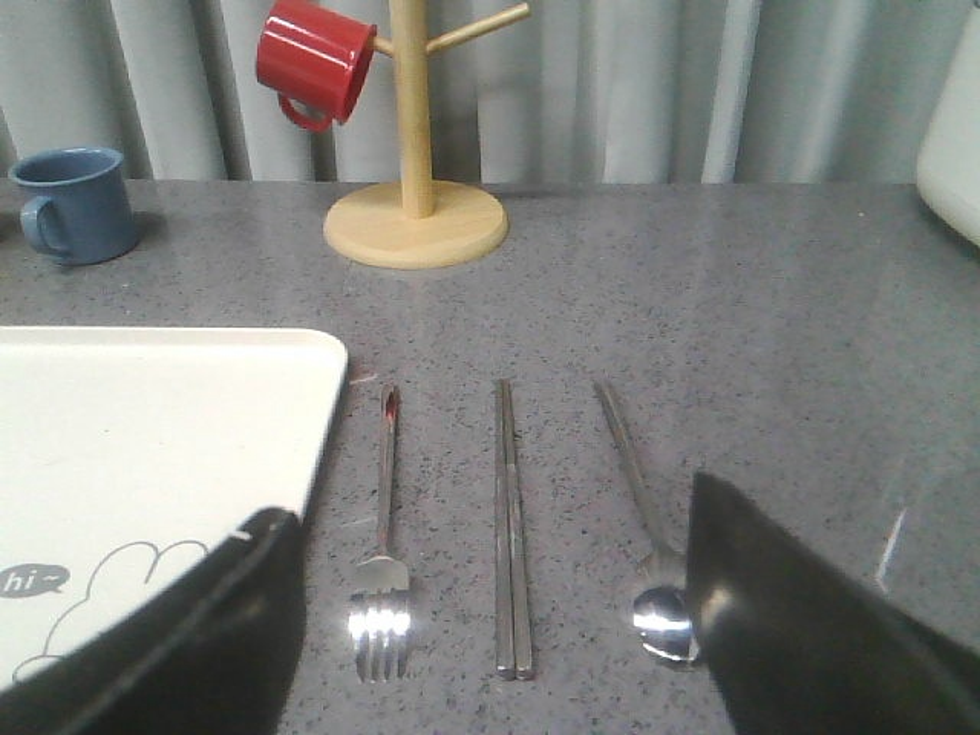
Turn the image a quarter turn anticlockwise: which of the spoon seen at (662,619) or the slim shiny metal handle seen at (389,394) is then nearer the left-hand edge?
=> the slim shiny metal handle
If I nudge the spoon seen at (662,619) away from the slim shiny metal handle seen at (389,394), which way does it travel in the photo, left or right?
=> right
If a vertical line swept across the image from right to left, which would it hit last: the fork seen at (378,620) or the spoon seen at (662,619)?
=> the fork
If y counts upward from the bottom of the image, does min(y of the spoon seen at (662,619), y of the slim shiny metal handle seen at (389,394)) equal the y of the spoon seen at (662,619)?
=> yes
